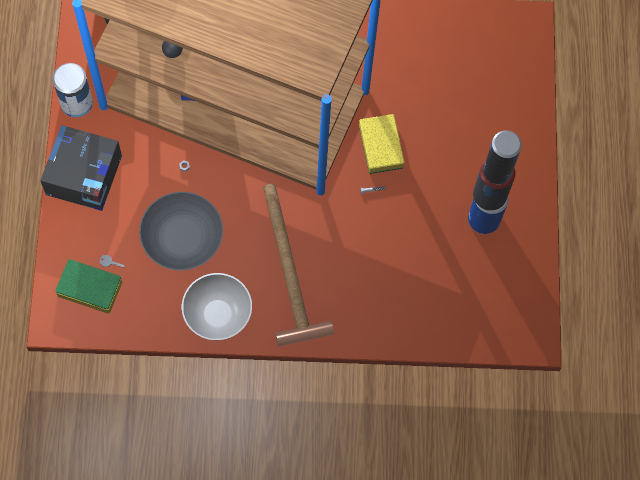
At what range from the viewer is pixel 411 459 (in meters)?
3.62

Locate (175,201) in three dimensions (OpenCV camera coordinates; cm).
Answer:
(-28.7, -7.6, 307.5)

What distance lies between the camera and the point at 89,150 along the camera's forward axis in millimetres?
3048

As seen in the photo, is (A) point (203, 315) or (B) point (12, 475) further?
(B) point (12, 475)

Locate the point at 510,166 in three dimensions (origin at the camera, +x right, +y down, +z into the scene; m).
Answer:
(0.343, -0.132, 2.786)

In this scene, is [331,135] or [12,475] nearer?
[331,135]

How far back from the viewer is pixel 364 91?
3.17m

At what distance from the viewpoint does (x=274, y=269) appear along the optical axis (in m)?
3.06

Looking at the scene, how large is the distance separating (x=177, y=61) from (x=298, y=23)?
1.024ft

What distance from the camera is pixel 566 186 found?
386.7 cm

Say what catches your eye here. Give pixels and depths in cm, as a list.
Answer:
- bowl (216,306): 302.3 cm
- sponge (88,286): 299.9 cm

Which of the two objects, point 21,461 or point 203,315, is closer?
point 203,315

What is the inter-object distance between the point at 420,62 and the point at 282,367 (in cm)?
87.6

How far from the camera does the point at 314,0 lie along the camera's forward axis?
2.77 meters

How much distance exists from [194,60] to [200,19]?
0.700ft

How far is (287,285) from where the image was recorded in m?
3.02

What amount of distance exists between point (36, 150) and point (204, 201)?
946 mm

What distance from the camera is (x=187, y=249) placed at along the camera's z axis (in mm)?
3061
